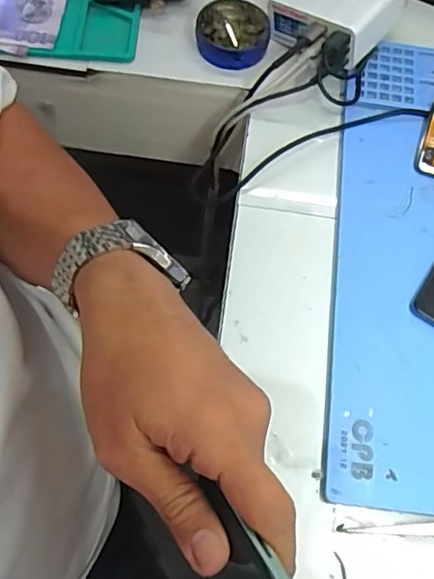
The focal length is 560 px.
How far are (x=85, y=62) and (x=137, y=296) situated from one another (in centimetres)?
27.6

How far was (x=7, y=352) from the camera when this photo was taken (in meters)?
0.32

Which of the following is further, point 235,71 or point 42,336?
point 235,71

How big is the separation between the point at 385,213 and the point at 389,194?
1.6 centimetres

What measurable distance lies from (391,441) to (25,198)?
0.890ft

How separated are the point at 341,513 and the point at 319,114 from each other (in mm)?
304

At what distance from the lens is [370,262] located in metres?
0.40

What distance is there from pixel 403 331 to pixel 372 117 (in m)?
0.18

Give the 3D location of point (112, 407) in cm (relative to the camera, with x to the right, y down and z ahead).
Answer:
(-4.5, 5.1, 24.4)

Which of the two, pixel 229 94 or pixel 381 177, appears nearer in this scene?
pixel 381 177

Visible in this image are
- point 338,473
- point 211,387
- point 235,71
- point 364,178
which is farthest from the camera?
point 235,71

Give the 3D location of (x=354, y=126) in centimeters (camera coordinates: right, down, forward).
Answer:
(10.9, -12.9, 43.8)

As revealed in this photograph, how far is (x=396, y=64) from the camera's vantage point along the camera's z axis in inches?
18.17

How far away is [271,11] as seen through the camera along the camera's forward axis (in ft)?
1.49

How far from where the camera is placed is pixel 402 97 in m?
0.45

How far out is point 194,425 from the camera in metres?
0.23

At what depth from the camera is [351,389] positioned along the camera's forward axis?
364 millimetres

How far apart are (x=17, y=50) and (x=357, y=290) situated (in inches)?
13.12

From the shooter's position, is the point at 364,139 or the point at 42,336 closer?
the point at 42,336

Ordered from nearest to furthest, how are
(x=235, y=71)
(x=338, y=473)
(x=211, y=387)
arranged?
(x=211, y=387), (x=338, y=473), (x=235, y=71)

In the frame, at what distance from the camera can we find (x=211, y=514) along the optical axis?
0.24 metres

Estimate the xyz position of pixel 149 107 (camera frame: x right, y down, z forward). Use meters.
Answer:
(-0.059, -0.161, 0.501)

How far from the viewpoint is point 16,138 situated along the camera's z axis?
371mm
